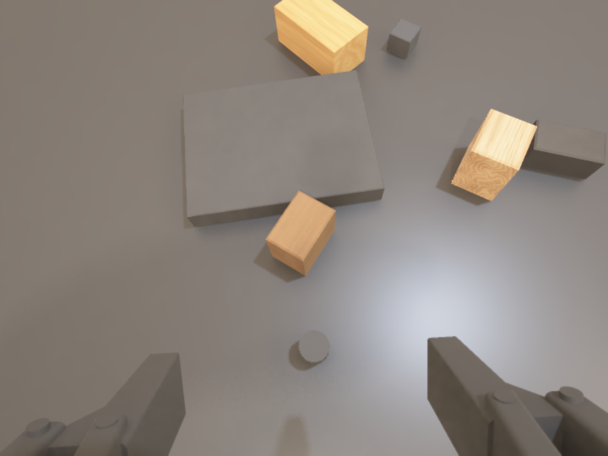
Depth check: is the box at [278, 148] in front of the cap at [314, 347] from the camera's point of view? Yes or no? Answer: no
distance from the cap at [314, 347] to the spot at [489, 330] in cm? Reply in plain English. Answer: Just about 12.7 centimeters.
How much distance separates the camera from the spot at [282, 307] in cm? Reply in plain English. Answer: I'd estimate 30.1 centimeters.
